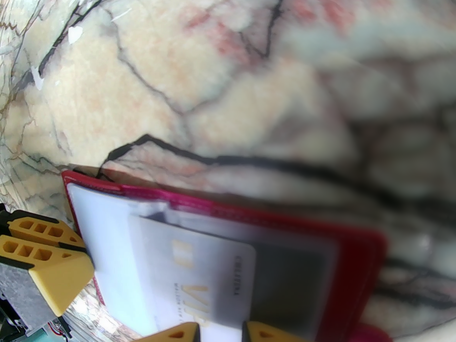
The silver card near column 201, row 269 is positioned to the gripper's left.
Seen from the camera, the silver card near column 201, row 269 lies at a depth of 9.1 cm.
